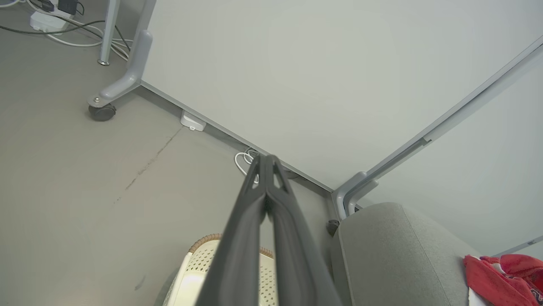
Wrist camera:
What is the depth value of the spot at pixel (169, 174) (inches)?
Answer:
25 in
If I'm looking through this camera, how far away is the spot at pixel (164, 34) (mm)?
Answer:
632 mm
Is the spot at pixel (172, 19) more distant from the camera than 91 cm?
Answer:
no
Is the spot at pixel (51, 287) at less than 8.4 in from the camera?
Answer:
no
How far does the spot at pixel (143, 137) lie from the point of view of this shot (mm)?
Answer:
662 mm
